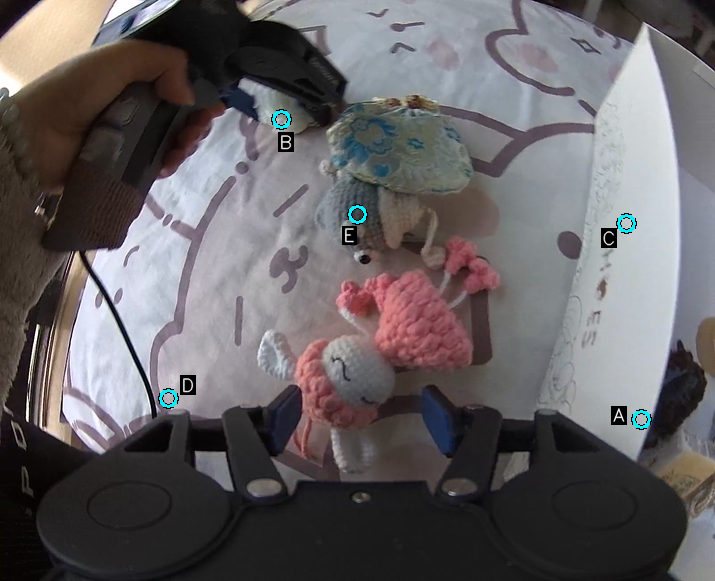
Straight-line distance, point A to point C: 100 millimeters.
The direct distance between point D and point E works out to 211 millimeters.
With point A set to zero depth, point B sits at 151 millimeters.
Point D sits 237 millimeters from the camera.
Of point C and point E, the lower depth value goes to point C.
